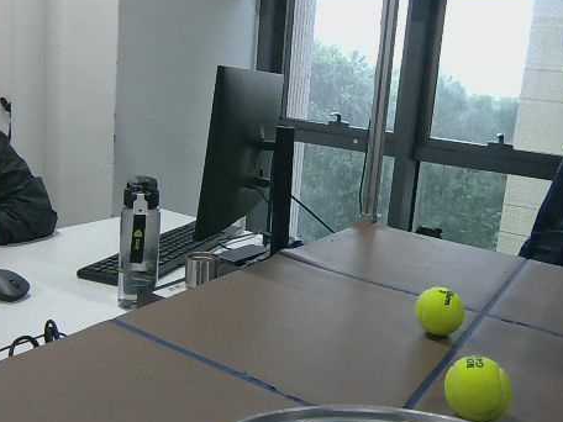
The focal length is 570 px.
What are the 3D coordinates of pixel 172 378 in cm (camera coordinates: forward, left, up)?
(65.1, 11.9, -18.4)

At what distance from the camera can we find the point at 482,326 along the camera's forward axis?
850 mm

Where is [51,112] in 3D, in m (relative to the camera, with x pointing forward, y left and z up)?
(2.498, 0.973, 0.418)

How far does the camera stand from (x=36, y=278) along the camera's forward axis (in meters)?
1.182

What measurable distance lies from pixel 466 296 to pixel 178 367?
0.524m

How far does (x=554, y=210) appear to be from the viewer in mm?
2196

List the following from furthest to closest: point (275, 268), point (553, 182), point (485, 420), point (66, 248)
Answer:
point (553, 182) → point (66, 248) → point (275, 268) → point (485, 420)

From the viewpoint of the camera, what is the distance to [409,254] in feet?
3.915

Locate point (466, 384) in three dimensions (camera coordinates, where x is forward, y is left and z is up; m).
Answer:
(0.588, -0.190, -0.179)

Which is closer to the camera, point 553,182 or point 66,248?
point 66,248

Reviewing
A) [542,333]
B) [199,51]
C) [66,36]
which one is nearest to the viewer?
[542,333]

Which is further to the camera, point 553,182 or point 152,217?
point 553,182

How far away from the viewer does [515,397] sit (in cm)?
65.8

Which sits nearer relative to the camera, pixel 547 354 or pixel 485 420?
pixel 485 420

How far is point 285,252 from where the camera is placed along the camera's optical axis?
112.3cm

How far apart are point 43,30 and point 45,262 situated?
1.508 metres

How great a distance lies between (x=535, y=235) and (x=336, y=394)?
6.276 ft

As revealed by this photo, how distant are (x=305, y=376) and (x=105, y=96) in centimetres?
194.3

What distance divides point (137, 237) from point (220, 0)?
200.3 cm

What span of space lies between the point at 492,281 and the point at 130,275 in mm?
663

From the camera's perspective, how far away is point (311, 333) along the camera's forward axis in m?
0.785

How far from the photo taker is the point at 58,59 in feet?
7.971

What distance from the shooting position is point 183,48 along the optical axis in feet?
8.493
